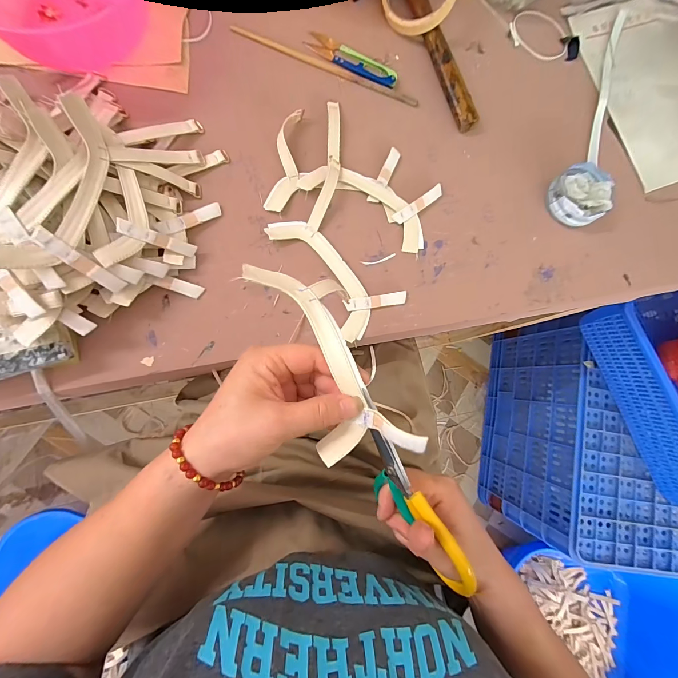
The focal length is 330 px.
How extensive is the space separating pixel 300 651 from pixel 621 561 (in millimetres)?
879

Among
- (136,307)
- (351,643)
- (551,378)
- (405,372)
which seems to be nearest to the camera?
(351,643)

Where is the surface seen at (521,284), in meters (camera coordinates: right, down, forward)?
(0.223, -0.067, 0.402)

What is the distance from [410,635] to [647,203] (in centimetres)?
56.8

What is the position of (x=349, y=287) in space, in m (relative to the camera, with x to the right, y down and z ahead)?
(0.012, -0.058, 0.369)

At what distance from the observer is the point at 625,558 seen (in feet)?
2.369

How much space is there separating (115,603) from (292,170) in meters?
0.413

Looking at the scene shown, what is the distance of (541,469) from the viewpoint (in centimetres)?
85.0

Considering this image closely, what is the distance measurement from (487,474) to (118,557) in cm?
107.4

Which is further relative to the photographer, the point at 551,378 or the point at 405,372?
the point at 551,378

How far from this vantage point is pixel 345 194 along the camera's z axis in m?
0.380

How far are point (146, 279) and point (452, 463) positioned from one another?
1046 millimetres

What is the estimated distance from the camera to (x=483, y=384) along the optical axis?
1.112 metres

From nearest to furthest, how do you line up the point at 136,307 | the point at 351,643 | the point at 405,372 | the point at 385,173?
the point at 351,643, the point at 136,307, the point at 385,173, the point at 405,372

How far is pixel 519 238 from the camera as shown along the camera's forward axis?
1.339 feet

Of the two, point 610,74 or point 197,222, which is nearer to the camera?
point 197,222

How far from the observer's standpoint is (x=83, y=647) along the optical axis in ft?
0.714

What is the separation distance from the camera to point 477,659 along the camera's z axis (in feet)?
0.708

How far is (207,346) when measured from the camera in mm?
346

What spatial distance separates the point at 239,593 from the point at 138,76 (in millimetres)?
514

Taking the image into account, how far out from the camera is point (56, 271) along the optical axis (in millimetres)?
276

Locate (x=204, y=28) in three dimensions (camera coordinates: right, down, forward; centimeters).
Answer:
(-15.6, -36.1, 38.0)

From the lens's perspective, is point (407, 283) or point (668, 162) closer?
point (407, 283)
